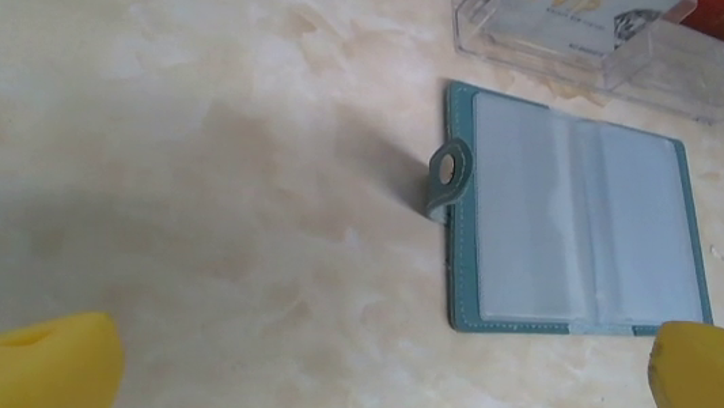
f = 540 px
- I'd like the distance from the camera to the card holder at x=568, y=212. [metres] Tell me briefly.
- The depth is 0.234 m.
- Sideways, where's the card holder at x=568, y=212 compared to the fingertips in metres? Tell me briefly.
- About 0.080 m to the right, I think.
- Estimate how much forward motion is left before the fingertips come level with the pale VIP card. [metres] Tell me briefly.
- Still 0.172 m.
